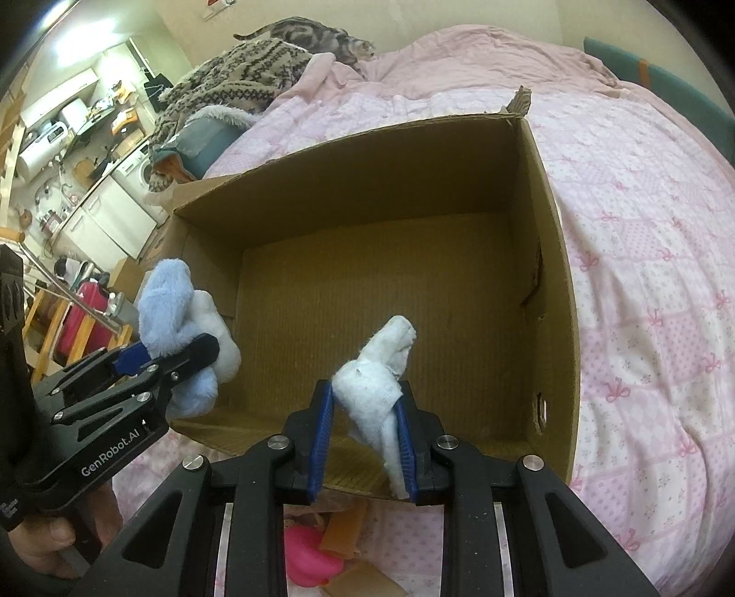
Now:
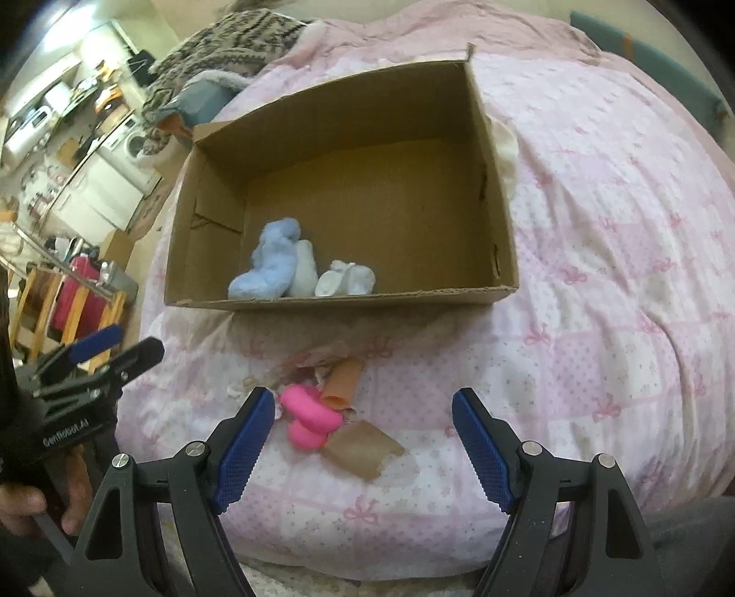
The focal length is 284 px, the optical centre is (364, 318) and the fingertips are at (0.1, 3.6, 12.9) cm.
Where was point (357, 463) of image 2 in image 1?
out of view
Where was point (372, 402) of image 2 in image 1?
[376, 544]
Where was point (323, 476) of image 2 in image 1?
out of view
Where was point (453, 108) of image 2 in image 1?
[499, 176]
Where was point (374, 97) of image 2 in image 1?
[398, 159]
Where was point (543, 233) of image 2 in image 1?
[587, 335]
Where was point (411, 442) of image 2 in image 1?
[416, 586]
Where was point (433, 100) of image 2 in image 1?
[475, 166]
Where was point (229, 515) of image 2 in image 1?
out of view
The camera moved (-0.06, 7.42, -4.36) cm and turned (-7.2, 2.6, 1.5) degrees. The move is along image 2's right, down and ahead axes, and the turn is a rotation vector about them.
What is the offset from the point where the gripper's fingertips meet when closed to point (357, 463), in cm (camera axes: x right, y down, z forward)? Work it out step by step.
Same point in image 1: out of view, so can't triangulate
Depth by eye ≈ 18.2 cm
Right of the camera ≈ -0.6 cm
Down from the camera ≈ 10.2 cm
From the fingertips = (right, down, depth) - fingertips = (-0.6, 10.2, 18.2) - (0.1, 3.6, 12.9) = (-0.7, 6.6, 5.3) cm
Is that point where the fingertips would close? no
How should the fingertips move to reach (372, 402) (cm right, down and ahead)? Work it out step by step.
Same point in image 1: (376, 544)
Lens distortion: too large to triangulate
Depth by eye ≈ 21.7 cm
Right of the camera ≈ 0.6 cm
Down from the camera ≈ 6.6 cm
From the fingertips = (right, down, depth) - fingertips = (0.6, 6.6, 21.7) - (0.1, 3.6, 12.9) = (0.5, 3.0, 8.8) cm
Is that point where the fingertips would close? no
